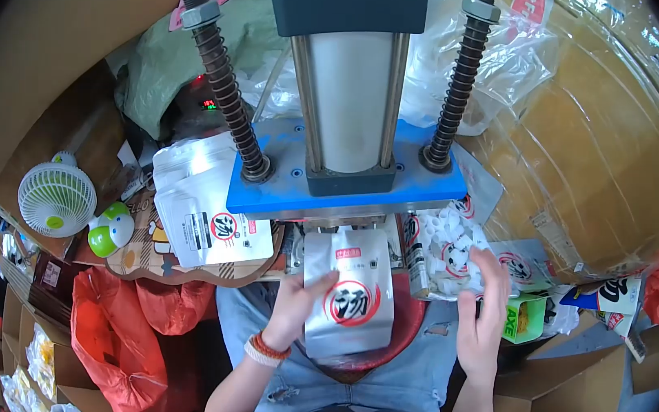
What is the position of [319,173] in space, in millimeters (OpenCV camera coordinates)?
(-8, -26, 199)

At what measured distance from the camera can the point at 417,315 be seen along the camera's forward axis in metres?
0.532

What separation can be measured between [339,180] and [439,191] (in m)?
0.097

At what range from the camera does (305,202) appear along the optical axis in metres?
0.221

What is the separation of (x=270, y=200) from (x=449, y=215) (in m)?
0.323

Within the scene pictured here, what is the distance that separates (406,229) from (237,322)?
1.275 feet

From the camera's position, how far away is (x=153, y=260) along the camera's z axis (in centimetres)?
42.7

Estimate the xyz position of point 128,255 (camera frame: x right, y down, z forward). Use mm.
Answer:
(-468, 109, 433)

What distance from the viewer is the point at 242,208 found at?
221 mm

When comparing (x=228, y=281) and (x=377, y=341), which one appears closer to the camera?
(x=377, y=341)

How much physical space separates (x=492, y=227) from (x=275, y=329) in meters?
0.341

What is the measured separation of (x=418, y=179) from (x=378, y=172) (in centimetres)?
5.1

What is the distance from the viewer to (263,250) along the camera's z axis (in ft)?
1.424

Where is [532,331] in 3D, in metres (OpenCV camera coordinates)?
(0.417, 0.251, 0.333)

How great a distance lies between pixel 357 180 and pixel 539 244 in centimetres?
26.8

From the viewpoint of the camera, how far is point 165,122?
20.25 inches

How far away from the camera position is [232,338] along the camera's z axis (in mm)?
448

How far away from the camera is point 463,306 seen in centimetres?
20.2

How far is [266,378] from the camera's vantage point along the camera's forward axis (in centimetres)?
28.7
